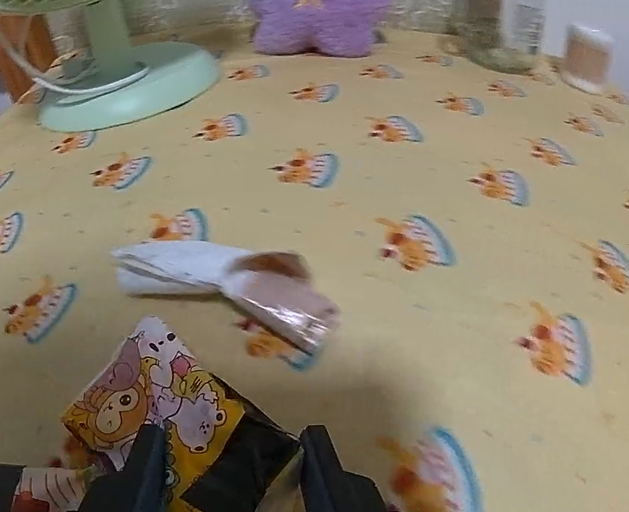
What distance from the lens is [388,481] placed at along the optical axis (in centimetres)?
13.2

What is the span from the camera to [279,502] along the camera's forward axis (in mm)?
105

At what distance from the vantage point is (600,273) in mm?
206

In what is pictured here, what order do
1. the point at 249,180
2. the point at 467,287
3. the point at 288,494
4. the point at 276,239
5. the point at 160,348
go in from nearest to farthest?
the point at 288,494
the point at 160,348
the point at 467,287
the point at 276,239
the point at 249,180

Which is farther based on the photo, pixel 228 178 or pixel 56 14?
pixel 56 14

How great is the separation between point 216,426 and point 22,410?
9.6 centimetres

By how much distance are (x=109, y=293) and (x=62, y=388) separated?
52mm

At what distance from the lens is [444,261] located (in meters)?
0.207

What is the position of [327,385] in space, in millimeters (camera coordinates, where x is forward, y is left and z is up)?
(159, -6, -46)

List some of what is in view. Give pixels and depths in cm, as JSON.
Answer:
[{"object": "table", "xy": [382, 188], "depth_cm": 24.8}, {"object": "yellow cartoon-print tissue pack", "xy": [196, 466], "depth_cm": 10.5}]

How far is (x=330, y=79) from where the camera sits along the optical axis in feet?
1.217

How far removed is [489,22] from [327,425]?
0.428m

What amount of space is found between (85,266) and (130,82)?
20.3 cm

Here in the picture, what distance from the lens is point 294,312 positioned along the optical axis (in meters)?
0.163

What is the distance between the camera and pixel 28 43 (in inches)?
17.43

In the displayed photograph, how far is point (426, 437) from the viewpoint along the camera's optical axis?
0.144 meters

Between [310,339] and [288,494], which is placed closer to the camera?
[288,494]

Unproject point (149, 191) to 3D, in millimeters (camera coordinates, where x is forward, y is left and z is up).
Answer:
(249, 94, 39)
